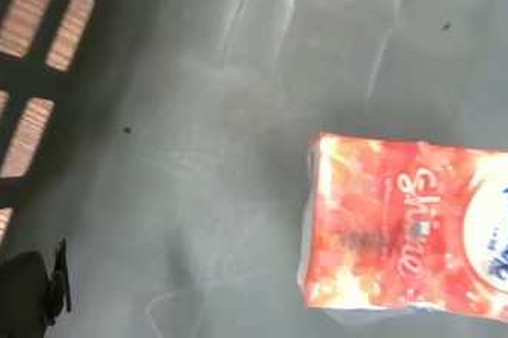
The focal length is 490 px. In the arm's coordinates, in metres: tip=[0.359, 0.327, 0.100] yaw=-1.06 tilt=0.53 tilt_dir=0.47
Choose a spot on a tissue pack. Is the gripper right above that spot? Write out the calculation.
Tissue pack: at (420, 227)
Going straight down, the gripper lands at: (287, 214)
Gap right in the image ≈ 0.039 m
Gap up in the image ≈ 0.001 m
Image right, in the arm's axes = (cos(yaw), sin(yaw)) = (cos(-1.06), sin(-1.06)) = (0.489, -0.872)
Image up, in the arm's axes = (-sin(yaw), cos(yaw)) = (0.872, 0.489)
Move = gap right × image right + gap up × image up = 0.039 × (0.489, -0.872) + 0.001 × (0.872, 0.489) = (0.020, -0.034) m
Target = tip + move = (0.359, 0.327) + (0.020, -0.034) = (0.379, 0.293) m
Distance to move = √(0.020² + (-0.034)²) = 0.039 m
Lined up (within 0.02 m)? 0.039 ≥ 0.02, so no
